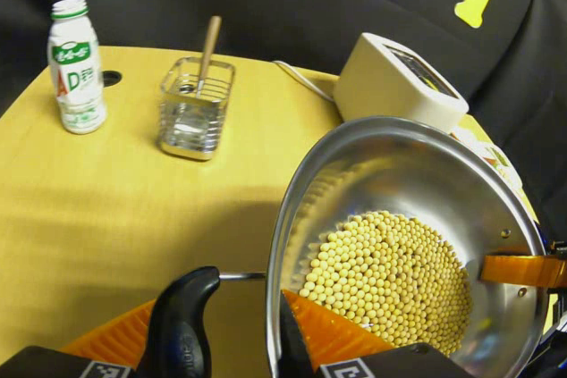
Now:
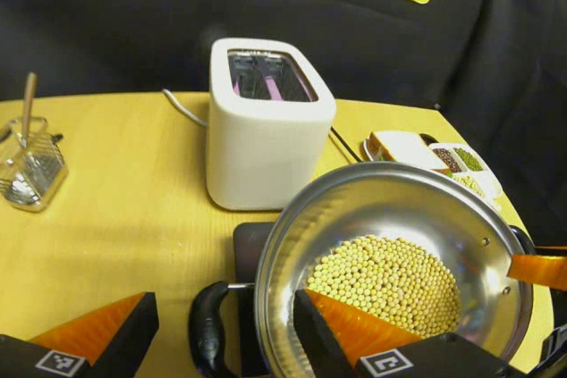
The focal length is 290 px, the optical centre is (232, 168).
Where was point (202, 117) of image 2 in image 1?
[329, 94]
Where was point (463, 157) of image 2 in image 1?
[497, 154]
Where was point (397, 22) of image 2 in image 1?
[453, 40]
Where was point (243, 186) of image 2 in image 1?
hidden
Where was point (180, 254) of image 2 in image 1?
hidden
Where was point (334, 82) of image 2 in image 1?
hidden
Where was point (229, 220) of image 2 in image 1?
hidden
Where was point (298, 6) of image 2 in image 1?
[389, 13]
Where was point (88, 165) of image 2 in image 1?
[242, 121]
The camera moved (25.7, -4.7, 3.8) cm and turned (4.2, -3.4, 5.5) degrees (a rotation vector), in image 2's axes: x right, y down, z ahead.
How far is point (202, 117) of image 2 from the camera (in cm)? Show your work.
Match in image 1: (329, 94)
Lens distortion: too large to triangulate
Depth ≈ 51.6 cm
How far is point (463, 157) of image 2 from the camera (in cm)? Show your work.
Match in image 1: (497, 154)
Lens distortion: too large to triangulate
Depth ≈ 42.8 cm
